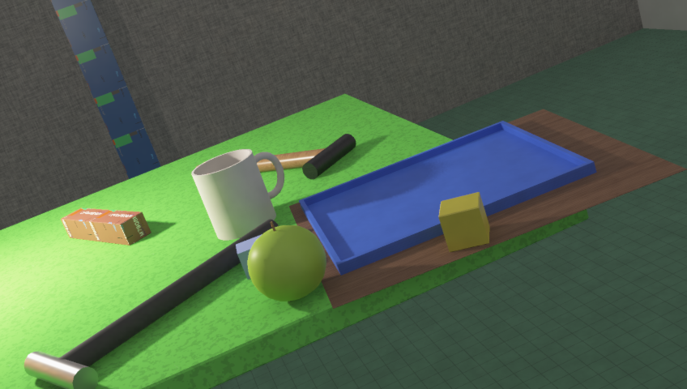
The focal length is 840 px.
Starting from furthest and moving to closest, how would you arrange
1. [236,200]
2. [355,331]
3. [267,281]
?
1. [355,331]
2. [236,200]
3. [267,281]

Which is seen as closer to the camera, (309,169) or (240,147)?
(309,169)

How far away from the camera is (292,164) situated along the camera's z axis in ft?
4.242

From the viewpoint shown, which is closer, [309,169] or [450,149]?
[450,149]

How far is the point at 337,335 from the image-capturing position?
2.539 m

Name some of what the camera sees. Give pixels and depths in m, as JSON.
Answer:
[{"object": "box", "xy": [106, 225], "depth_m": 1.241}, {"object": "mug", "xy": [236, 191], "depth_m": 1.073}, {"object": "hammer", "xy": [132, 322], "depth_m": 0.896}, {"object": "tray", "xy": [429, 177], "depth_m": 1.058}]

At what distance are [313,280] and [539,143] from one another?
36.1 cm

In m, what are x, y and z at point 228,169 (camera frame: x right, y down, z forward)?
(-0.145, -0.031, 1.064)

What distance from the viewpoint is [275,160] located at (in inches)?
44.80

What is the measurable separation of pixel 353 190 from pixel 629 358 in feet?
3.751

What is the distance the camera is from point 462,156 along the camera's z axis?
1.091 m

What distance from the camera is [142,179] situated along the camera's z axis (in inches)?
62.21

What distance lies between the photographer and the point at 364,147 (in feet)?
4.232

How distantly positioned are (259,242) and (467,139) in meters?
0.407

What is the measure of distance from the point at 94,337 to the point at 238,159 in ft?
1.146

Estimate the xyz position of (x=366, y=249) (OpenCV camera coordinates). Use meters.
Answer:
(0.025, 0.059, 0.912)

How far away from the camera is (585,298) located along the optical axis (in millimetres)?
2271

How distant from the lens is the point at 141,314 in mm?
905
